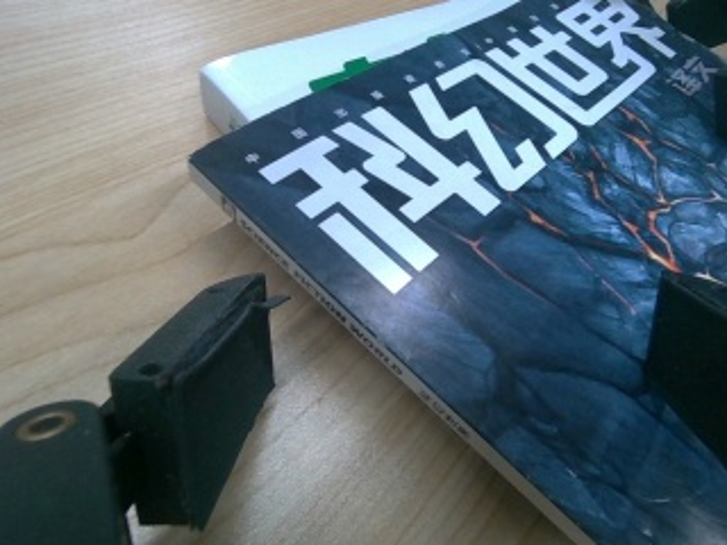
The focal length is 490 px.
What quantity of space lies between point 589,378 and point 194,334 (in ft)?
0.220

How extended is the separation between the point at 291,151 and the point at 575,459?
7.9cm

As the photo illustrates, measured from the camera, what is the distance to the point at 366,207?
0.099 metres

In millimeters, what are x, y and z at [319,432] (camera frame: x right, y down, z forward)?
(-9, 34, 106)

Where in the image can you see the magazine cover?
[562, 260]

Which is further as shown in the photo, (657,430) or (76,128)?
(76,128)

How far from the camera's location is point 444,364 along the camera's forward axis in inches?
3.29

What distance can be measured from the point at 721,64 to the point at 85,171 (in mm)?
220

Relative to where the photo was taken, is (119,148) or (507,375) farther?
(119,148)

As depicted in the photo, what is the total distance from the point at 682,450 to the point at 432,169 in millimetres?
73

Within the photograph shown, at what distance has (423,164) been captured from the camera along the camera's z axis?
11.0 centimetres

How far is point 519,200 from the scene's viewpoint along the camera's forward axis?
109 mm

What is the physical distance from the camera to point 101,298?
0.114 m

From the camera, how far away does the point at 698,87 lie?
6.55 inches

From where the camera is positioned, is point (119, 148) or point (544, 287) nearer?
point (544, 287)

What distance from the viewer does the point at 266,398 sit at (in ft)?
0.340

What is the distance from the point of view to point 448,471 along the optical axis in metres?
0.105

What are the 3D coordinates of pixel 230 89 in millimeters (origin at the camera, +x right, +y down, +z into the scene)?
(-35, -48, 133)
